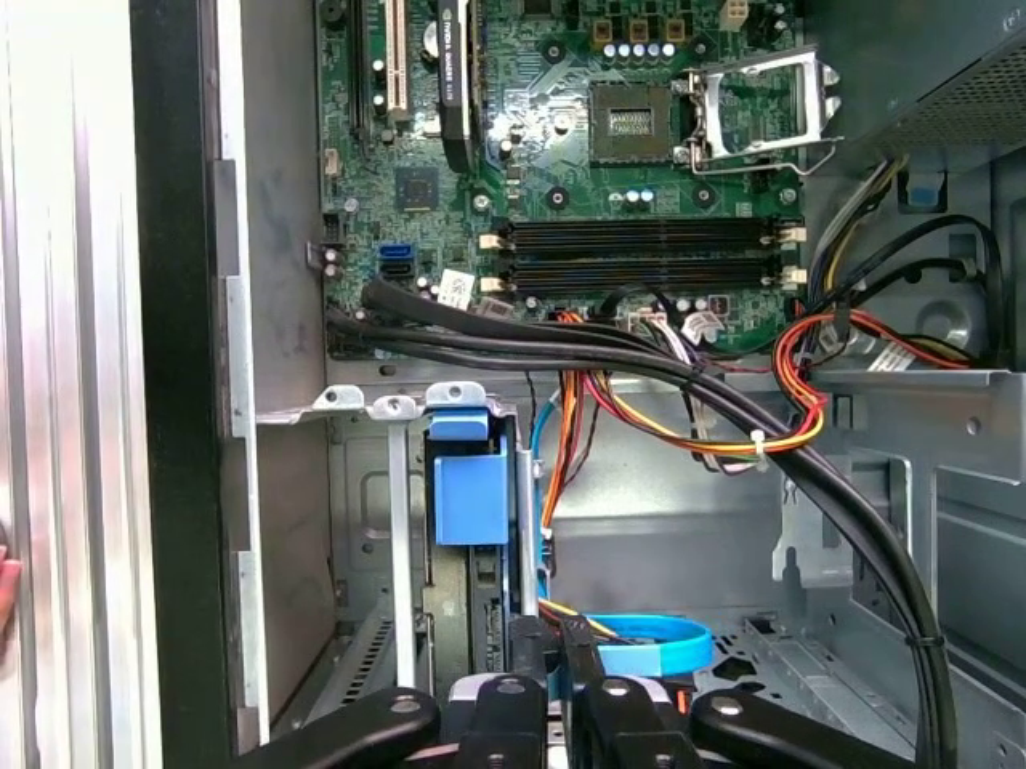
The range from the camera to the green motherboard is 13in.
